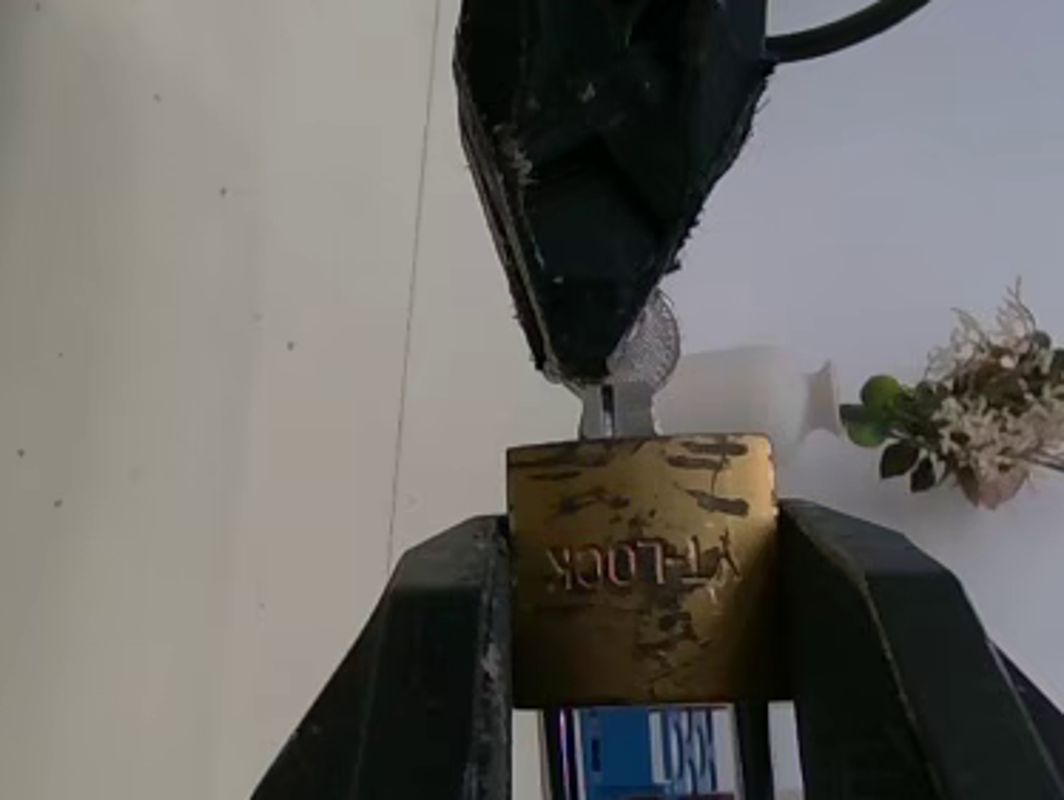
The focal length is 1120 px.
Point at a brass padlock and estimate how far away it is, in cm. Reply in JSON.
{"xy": [638, 536], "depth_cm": 9.8}
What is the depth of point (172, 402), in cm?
26.6
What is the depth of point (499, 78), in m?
0.095
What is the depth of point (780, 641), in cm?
9.6
